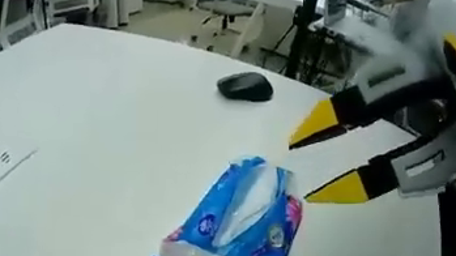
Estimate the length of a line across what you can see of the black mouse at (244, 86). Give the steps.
True size ≈ 9.9 cm
Edges: (217, 86), (272, 86)
Size in pixels = 272 − 217 = 55 px
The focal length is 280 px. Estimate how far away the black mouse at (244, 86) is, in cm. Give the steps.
Depth = focal length × true size ÷ size in pixels = 280 × 9.9 ÷ 55 = 50.4 cm
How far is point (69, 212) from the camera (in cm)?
27.3
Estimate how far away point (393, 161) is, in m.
0.143
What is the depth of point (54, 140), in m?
0.350
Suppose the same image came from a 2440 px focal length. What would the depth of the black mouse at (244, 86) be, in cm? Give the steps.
Depth = focal length × true size ÷ size in pixels = 2440 × 9.9 ÷ 55 = 439.2 cm
